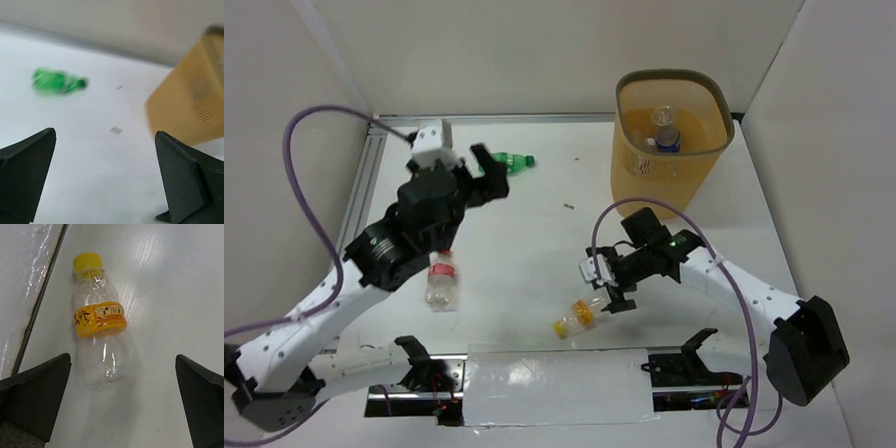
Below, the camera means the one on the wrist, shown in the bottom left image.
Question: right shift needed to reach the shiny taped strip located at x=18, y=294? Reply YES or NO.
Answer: NO

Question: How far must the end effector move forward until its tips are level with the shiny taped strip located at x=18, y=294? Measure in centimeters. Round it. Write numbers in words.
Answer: Nine centimetres

